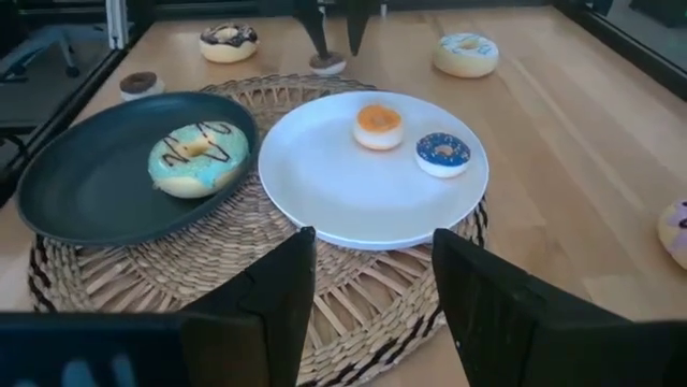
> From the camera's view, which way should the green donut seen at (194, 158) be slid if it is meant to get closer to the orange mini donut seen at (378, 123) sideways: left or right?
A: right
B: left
A
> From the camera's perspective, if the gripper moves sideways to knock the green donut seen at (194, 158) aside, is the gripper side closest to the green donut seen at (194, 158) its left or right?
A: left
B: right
A
